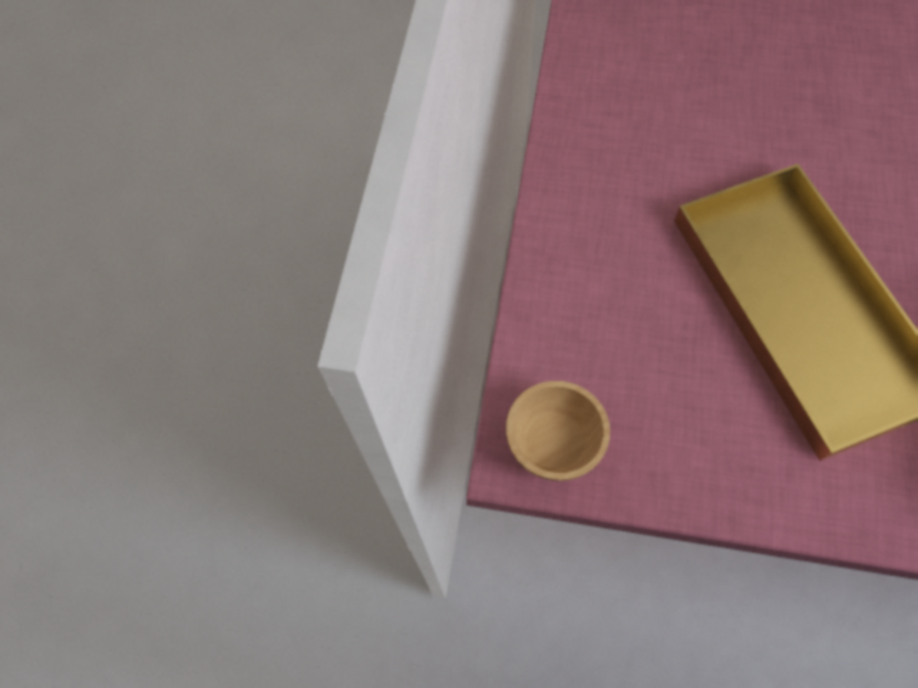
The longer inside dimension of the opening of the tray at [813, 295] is 25 cm.
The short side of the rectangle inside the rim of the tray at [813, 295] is 12 cm.
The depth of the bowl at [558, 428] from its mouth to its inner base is 3 cm.
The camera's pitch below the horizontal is 65°.
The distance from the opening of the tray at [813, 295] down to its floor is 2 cm.
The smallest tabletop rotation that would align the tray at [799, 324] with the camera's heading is 17°.
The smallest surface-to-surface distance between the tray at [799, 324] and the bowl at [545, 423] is 16 cm.
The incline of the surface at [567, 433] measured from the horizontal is 0°.
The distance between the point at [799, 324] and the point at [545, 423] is 25 cm.
